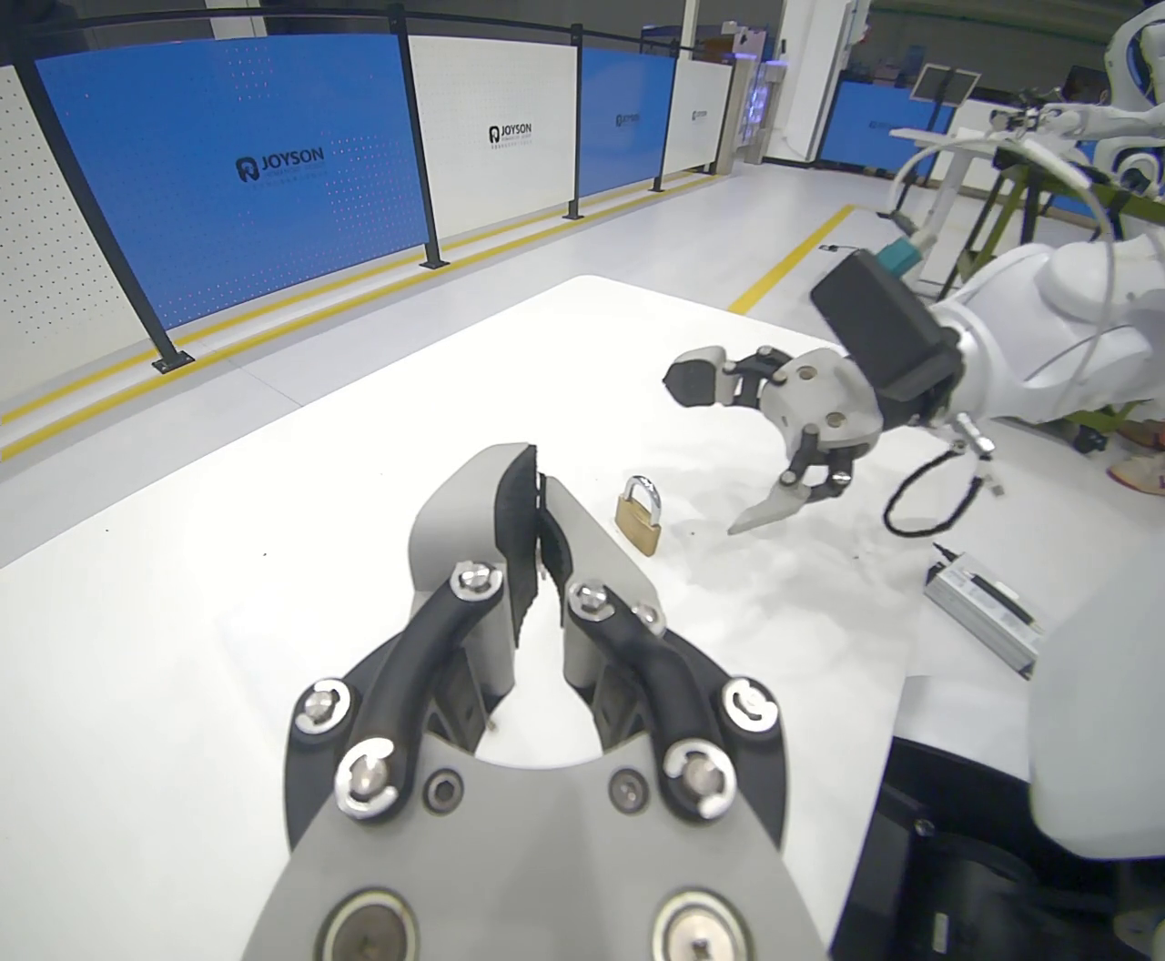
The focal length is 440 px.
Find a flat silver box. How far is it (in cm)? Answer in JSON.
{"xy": [984, 607], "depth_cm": 87.6}
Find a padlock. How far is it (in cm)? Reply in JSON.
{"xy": [637, 520], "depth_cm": 33.9}
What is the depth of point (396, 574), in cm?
33.2
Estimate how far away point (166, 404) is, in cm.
150.1
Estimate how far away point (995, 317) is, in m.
0.240
